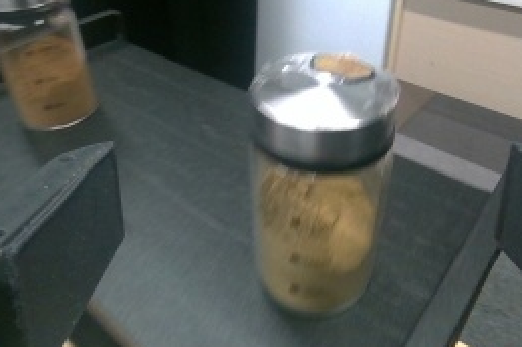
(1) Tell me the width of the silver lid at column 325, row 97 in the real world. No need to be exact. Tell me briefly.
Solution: roughly 0.05 metres
